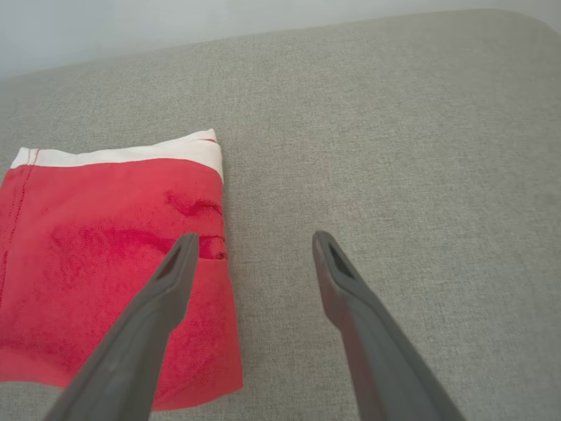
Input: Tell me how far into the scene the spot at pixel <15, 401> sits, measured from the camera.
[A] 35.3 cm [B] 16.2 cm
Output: [B]
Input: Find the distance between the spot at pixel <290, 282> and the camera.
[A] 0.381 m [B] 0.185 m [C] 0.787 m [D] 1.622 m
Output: [B]
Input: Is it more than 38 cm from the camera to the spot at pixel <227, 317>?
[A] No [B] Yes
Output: [A]
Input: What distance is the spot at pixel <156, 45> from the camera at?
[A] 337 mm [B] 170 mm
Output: [A]
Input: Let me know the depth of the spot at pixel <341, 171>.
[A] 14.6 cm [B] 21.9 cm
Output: [B]
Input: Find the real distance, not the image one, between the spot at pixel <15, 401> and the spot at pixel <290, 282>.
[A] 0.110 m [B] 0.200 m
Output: [B]
